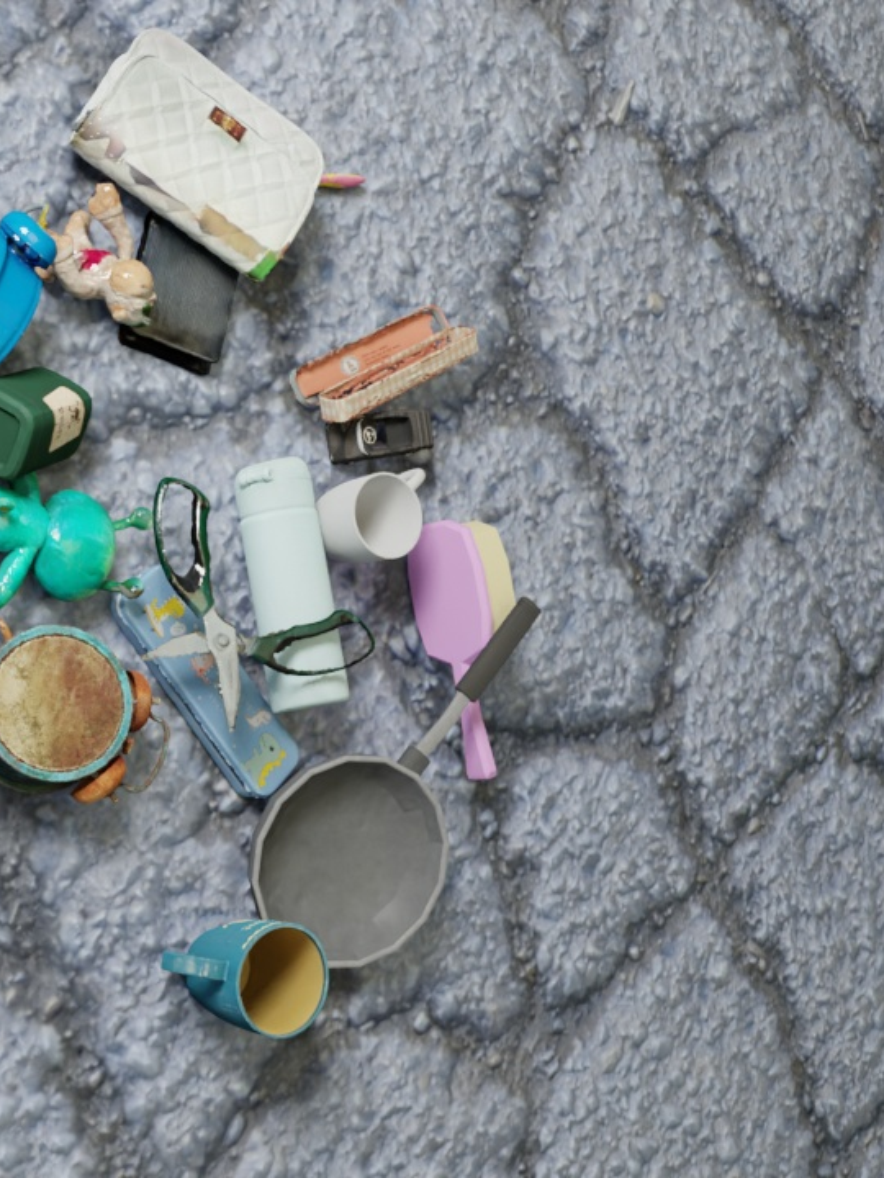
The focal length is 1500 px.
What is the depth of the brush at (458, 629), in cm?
132.0
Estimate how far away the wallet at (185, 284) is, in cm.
123.1
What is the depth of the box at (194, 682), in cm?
120.6
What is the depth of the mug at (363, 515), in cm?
127.2
